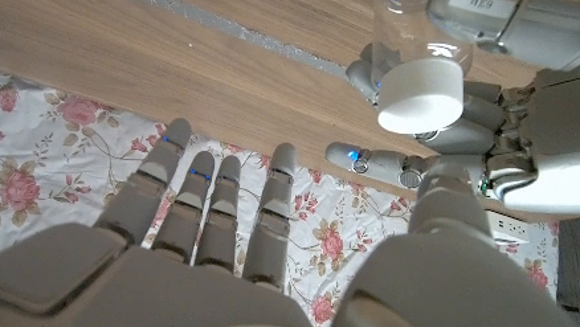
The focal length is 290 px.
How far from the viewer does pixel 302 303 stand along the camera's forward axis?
1.850 feet

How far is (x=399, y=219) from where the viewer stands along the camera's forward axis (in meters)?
0.73

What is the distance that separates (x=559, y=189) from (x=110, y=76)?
1.587 ft

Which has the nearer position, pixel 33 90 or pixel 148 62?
pixel 148 62

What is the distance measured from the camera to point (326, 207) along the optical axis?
649 mm

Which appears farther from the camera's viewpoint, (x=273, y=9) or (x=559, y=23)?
(x=273, y=9)

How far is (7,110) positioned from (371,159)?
0.55 metres

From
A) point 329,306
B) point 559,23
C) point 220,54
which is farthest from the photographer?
point 329,306

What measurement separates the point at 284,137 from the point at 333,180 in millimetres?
193

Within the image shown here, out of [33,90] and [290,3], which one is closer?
[290,3]

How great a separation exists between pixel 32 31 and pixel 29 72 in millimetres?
110

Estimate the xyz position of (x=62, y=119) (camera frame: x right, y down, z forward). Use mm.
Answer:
(-386, -70, 456)

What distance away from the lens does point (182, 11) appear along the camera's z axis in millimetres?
316

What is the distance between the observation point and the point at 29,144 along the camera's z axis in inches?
16.62

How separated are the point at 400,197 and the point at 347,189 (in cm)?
15.0

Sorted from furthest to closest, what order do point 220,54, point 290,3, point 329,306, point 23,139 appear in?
point 329,306 > point 23,139 > point 220,54 > point 290,3

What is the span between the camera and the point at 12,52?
0.38 metres

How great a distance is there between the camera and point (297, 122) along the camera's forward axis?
0.49 m

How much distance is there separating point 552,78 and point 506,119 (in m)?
0.03

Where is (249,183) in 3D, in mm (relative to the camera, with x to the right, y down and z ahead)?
(-84, 38, 580)

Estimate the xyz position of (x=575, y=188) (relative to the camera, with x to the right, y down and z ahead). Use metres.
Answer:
(0.141, 0.014, 0.173)

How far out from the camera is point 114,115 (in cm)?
49.8

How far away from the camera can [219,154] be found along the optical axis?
1.849ft
